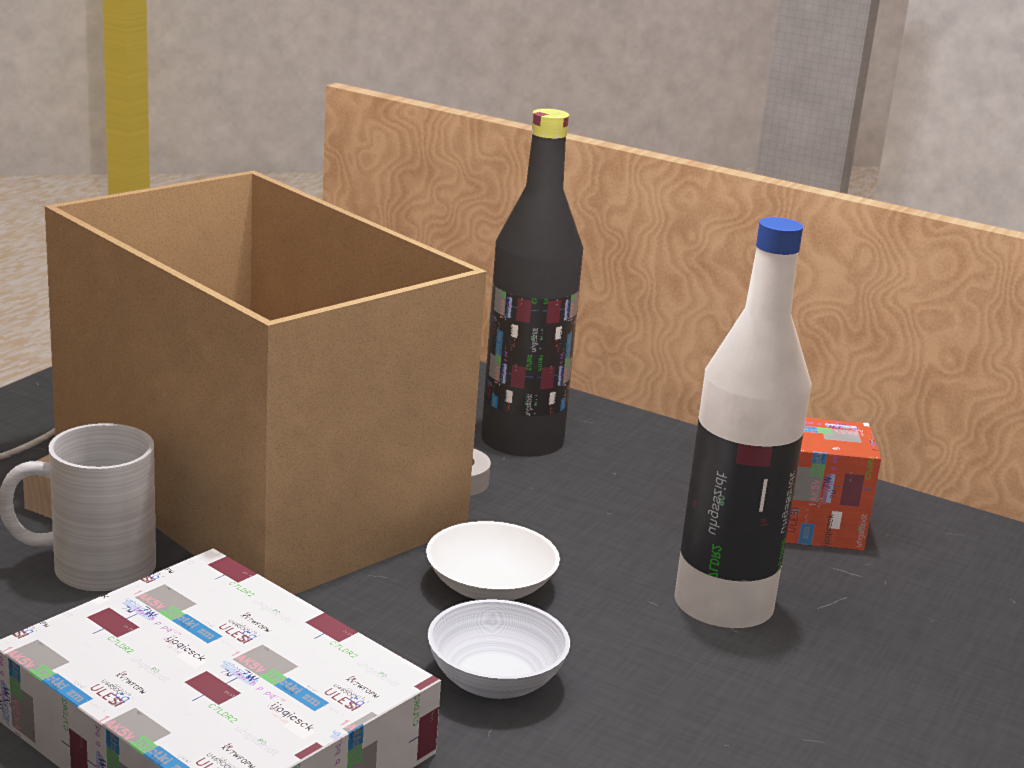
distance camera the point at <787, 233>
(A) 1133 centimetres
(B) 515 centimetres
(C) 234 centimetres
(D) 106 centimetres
D
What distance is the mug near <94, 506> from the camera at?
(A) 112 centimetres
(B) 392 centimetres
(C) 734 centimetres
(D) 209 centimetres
A
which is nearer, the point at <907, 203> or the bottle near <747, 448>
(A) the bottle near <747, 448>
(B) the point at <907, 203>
A
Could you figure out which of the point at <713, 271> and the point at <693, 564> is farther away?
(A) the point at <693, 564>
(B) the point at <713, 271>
B
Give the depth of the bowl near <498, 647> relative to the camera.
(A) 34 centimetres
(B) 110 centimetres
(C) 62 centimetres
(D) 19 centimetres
B
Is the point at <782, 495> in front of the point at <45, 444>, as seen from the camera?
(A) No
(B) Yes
B
